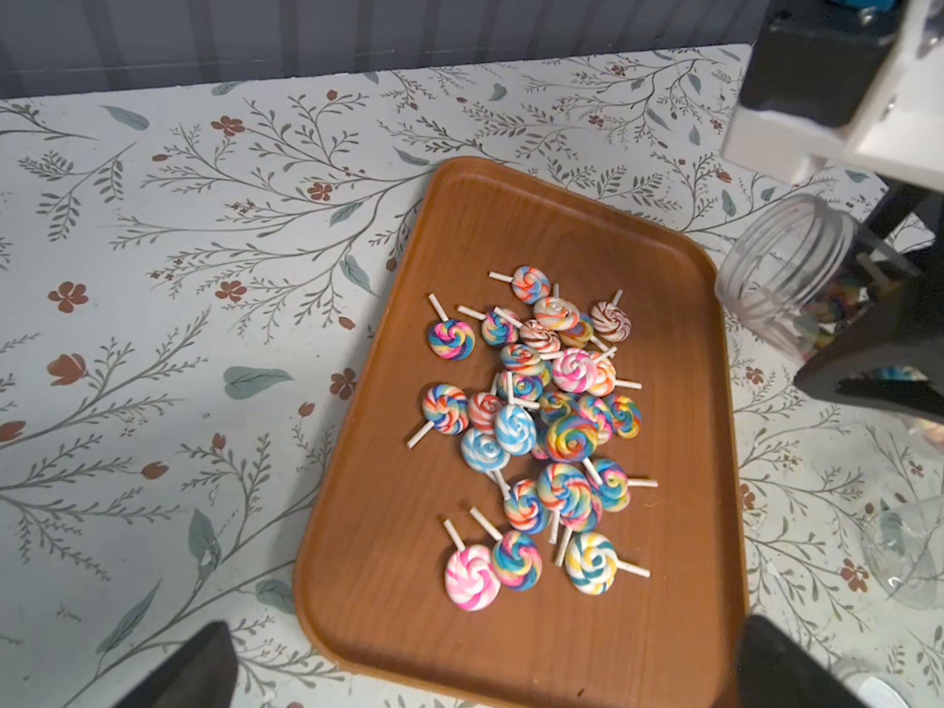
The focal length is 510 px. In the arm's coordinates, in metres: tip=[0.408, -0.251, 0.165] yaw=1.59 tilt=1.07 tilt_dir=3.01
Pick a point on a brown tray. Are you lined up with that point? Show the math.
Brown tray: at (385, 634)
Going straight down, the gripper lands at: (394, 678)
Offset right in the image ≈ -0.004 m
Offset up in the image ≈ 0.016 m
Image right, in the arm's axes = (cos(yaw), sin(yaw)) = (cos(1.59), sin(1.59)) = (-0.019, 1.000)
Image up, in the arm's axes = (-sin(yaw), cos(yaw)) = (-1.000, -0.019)
Move = offset right · image right + offset up · image up = -0.004 · (-0.019, 1.000) + 0.016 · (-1.000, -0.019) = (-0.016, -0.004) m
Target = tip + move = (0.408, -0.251) + (-0.016, -0.004) = (0.392, -0.255) m
Distance to move = √((-0.016)² + (-0.004)²) = 0.016 m
Lined up (within 0.02 m)? 0.016 < 0.02, so yes
